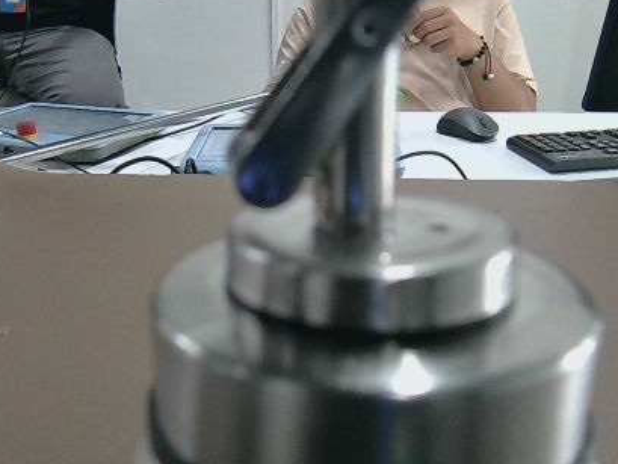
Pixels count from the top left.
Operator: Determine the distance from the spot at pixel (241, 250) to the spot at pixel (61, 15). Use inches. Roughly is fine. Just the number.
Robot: 63
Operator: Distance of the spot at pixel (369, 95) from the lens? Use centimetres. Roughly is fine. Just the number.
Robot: 17
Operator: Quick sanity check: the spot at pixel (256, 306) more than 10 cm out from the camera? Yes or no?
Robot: Yes
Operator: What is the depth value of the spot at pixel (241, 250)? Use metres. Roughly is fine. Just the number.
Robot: 0.19
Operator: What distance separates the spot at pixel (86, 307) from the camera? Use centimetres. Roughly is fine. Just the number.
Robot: 42
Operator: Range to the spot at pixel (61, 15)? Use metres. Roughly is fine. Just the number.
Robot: 1.62
